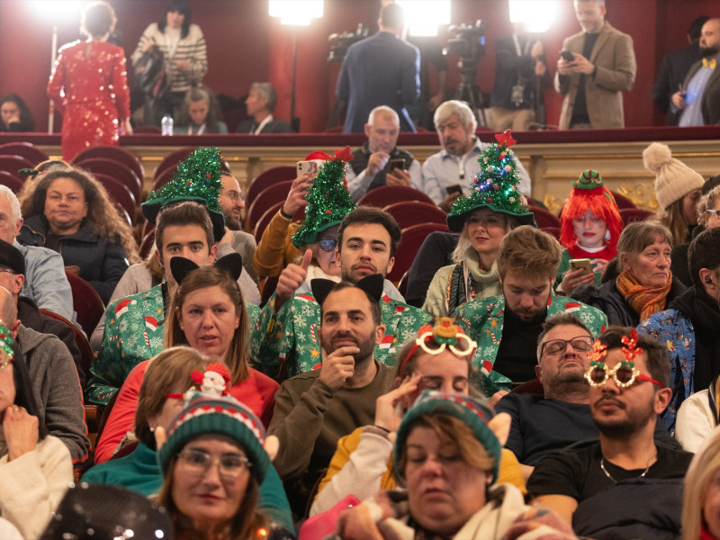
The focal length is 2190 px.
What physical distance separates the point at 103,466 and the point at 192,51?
15294 mm

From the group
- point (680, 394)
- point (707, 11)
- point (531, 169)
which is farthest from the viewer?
point (707, 11)

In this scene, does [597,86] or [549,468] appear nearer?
[549,468]

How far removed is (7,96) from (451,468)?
15.6 metres

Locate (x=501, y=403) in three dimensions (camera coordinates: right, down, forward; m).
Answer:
(0.42, 0.40, 6.56)

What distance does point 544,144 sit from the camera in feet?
47.4

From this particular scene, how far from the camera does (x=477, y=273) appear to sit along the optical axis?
8166 millimetres

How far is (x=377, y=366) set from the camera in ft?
21.6

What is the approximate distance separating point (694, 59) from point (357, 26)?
21.9ft

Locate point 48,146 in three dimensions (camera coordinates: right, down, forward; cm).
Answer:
(-234, -93, 1642)

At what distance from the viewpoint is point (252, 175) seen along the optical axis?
1558 cm

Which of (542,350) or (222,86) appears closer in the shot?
(542,350)

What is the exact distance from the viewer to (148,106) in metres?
20.4

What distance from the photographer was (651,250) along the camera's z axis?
26.1ft

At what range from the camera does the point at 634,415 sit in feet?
18.6

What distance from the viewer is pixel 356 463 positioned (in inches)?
209

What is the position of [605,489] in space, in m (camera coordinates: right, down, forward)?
(0.62, 0.55, 5.52)

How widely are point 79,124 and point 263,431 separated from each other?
10.8 metres

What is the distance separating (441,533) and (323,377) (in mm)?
1843

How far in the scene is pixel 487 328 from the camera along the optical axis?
24.4ft

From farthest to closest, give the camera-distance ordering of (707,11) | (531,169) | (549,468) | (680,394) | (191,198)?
(707,11)
(531,169)
(191,198)
(680,394)
(549,468)

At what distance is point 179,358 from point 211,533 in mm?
999

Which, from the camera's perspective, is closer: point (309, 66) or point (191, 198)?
point (191, 198)
